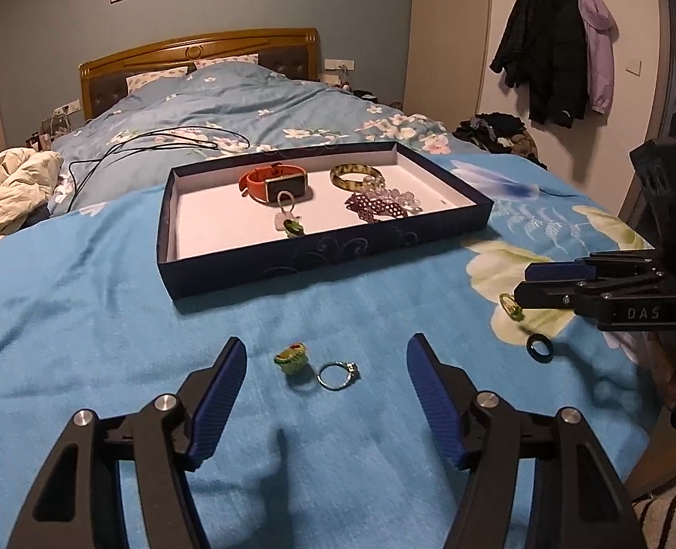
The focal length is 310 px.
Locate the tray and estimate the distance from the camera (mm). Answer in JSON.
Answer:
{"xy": [325, 257], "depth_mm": 225}

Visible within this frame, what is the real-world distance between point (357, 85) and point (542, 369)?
8.713 ft

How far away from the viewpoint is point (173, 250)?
22.6 cm

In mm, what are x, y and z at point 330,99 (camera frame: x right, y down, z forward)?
(-27, -740, 1148)

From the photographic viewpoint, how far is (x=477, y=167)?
1.420 feet

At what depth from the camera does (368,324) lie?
19.0 centimetres

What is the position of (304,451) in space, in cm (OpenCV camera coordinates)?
(-1.5, 8.3, 12.6)

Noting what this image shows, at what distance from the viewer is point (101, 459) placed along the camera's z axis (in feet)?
0.166

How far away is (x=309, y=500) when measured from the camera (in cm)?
10.7

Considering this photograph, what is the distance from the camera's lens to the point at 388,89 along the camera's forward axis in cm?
235.3

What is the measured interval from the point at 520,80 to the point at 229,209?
177.1 cm

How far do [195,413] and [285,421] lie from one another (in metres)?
0.077

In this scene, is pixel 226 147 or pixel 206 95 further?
pixel 206 95

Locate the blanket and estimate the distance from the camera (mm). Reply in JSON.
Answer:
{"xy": [76, 318], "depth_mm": 163}

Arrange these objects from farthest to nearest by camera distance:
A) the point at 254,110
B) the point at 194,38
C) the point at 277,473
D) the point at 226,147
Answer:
the point at 194,38 → the point at 254,110 → the point at 226,147 → the point at 277,473

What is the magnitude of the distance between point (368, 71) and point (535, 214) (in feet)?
8.102

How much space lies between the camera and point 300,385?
0.509ft

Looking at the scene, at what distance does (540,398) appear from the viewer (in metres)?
0.147

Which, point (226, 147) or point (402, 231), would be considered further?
point (226, 147)
